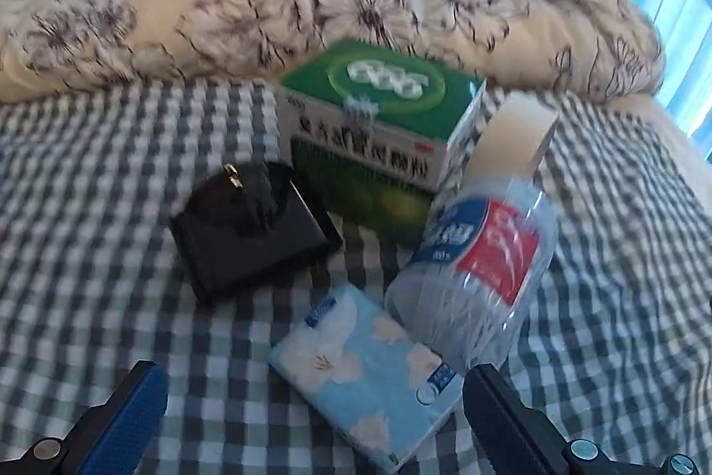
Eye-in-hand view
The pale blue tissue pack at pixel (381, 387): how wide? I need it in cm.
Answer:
4.9 centimetres
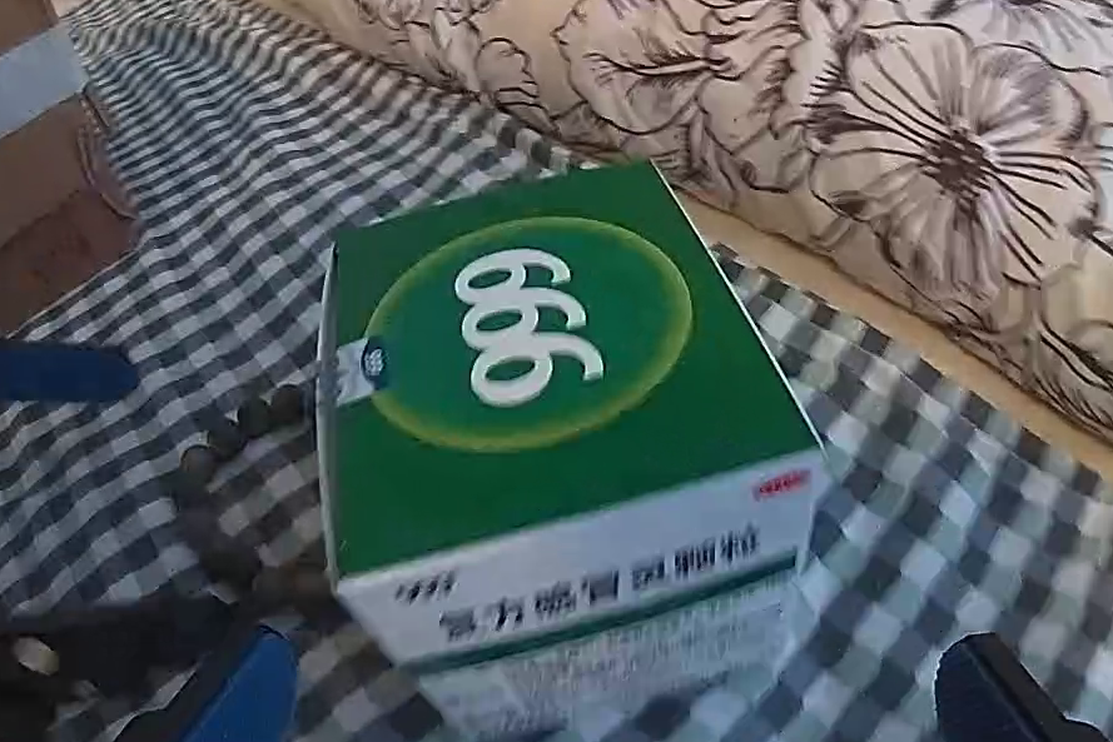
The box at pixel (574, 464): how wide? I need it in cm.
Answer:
7.4 centimetres
